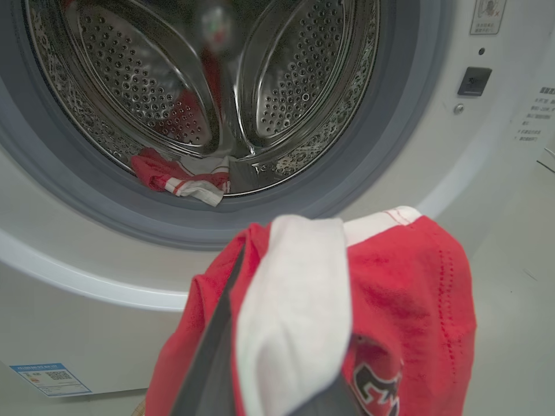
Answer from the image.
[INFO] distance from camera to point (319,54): 51.6 cm
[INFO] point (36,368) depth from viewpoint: 31.2 cm
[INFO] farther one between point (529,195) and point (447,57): point (529,195)
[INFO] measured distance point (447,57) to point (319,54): 35.7 cm
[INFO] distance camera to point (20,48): 18.6 cm
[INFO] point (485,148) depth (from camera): 24.1 cm
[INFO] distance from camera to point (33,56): 20.5 cm
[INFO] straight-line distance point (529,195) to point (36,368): 140.9 cm
